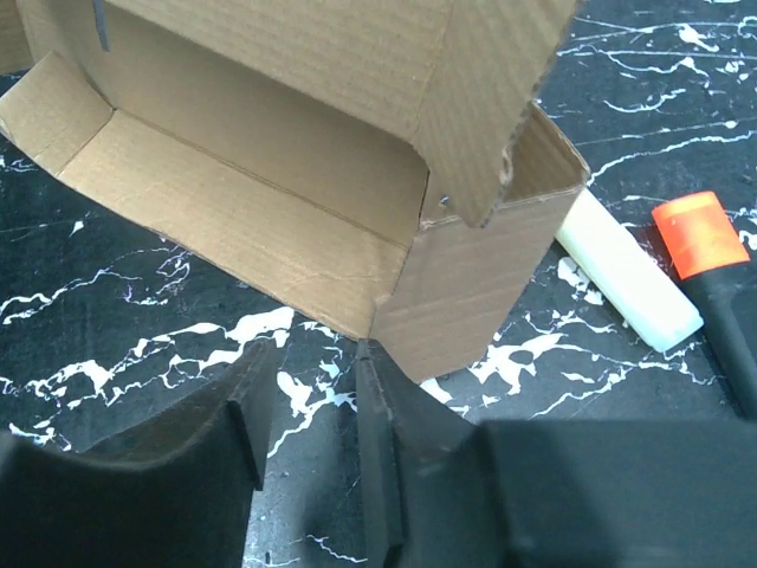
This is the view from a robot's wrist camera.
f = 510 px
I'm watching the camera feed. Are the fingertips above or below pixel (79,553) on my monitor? Above
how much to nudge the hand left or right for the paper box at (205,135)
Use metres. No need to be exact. 0.05 metres left
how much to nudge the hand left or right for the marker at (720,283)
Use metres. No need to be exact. 0.16 metres right
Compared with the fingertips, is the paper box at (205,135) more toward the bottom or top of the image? Top
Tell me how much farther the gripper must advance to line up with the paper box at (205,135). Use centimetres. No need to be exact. Approximately 12 centimetres
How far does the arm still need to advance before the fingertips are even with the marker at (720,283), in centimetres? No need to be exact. Approximately 4 centimetres
